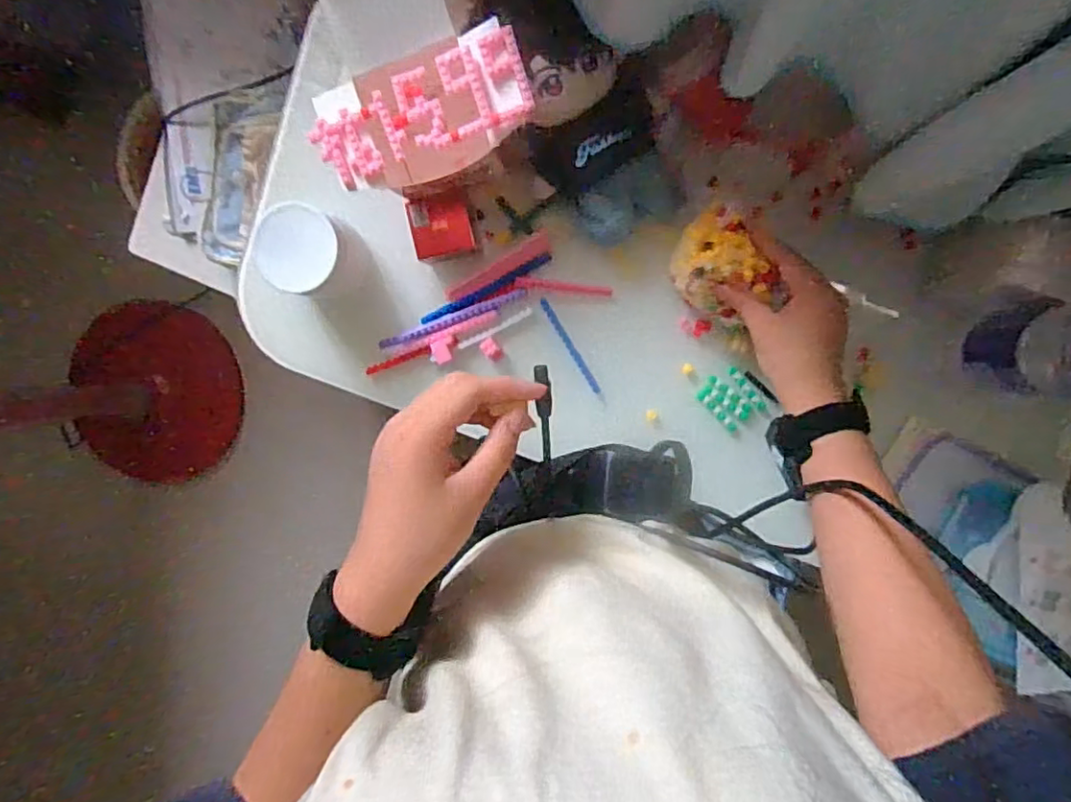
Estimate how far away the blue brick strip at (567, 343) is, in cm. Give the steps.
Edge pixels: (541, 298), (602, 398)
Physical size ≈ 11.1 cm
Apparent size = √((602 − 541)² + (398 − 298)²) = 117 px
Focal length ≈ 620 px
Depth = focal length × physical size / apparent size = 620 × 11.1 / 117 = 58.8 cm
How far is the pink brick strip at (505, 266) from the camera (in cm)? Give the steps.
Edge pixels: (447, 295), (548, 239)
Physical size ≈ 10.9 cm
Apparent size = √((548 − 447)² + (295 − 239)²) = 115 px
Depth = focal length × physical size / apparent size = 620 × 10.9 / 115 = 58.8 cm
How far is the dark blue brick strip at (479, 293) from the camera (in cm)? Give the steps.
Edge pixels: (423, 324), (551, 257)
Physical size ≈ 13.8 cm
Apparent size = √((551 − 423)² + (324 − 257)²) = 144 px
Depth = focal length × physical size / apparent size = 620 × 13.8 / 144 = 59.4 cm
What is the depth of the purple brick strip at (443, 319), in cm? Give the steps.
Edge pixels: (379, 347), (524, 291)
Physical size ≈ 14.8 cm
Apparent size = √((524 − 379)² + (347 − 291)²) = 155 px
Depth = focal length × physical size / apparent size = 620 × 14.8 / 155 = 59.2 cm
